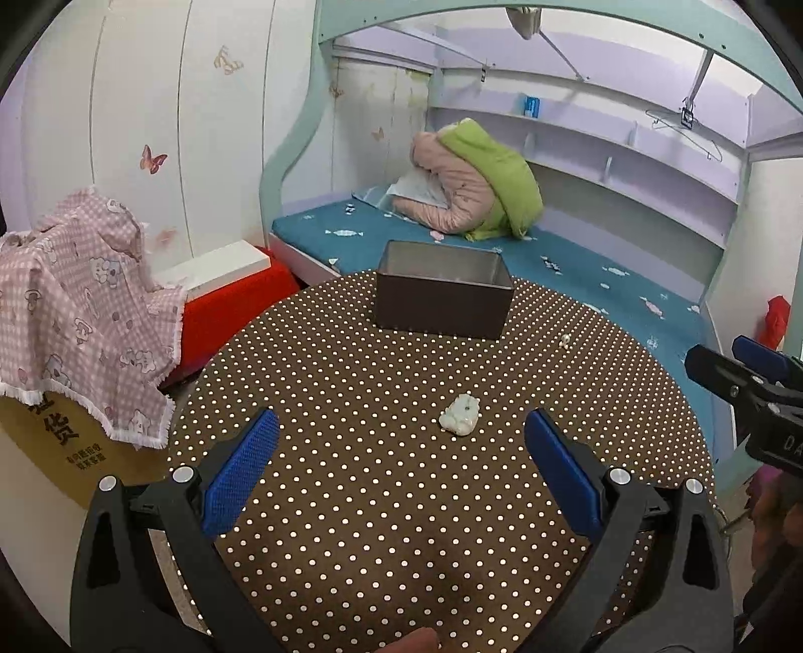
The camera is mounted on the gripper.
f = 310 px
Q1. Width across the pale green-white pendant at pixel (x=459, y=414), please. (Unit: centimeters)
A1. About 2.8 centimeters

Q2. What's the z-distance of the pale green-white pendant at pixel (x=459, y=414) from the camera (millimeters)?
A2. About 245 millimeters

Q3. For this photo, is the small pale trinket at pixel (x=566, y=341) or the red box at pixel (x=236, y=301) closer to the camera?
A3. The small pale trinket

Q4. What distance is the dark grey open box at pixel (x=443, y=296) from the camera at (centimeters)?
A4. About 31.1 centimeters

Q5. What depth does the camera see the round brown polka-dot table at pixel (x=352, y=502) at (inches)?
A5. About 7.3 inches

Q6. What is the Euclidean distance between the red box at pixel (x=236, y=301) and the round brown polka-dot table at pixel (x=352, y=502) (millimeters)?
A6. About 1097 millimeters

